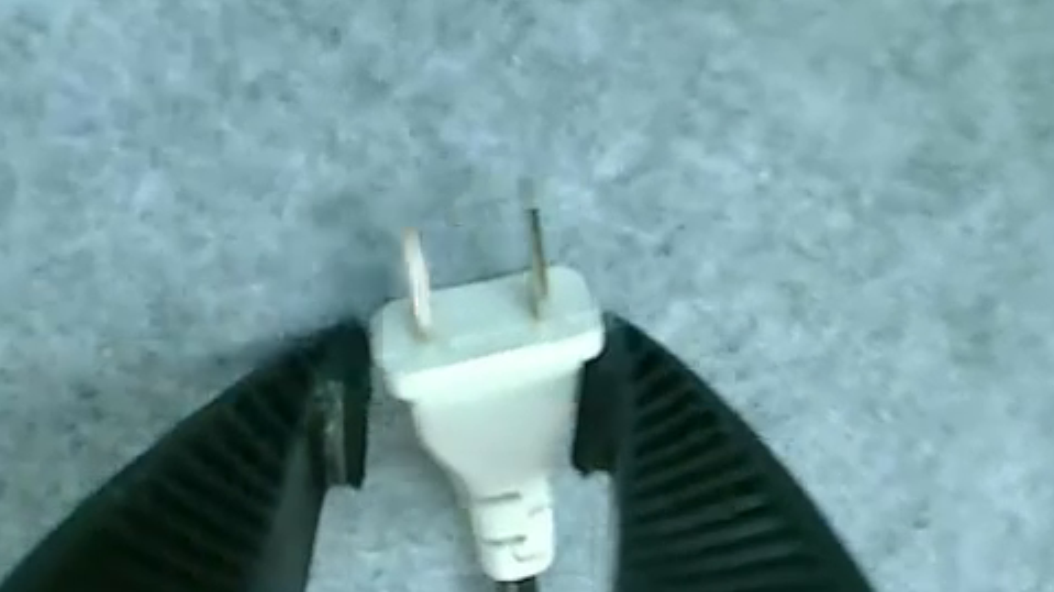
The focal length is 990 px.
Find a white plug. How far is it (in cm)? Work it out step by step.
Pixel: (489, 337)
Opposite edges: (385, 389), (574, 434)
Apparent span = sqrt((574 - 385)**2 + (434 - 389)**2) = 194 px
Real span ~ 2.3 cm
Distance = focal length * real span / apparent span = 990 * 2.3 / 194 = 11.7 cm
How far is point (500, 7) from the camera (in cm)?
10.7
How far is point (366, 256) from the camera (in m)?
0.114
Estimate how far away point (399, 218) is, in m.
0.114
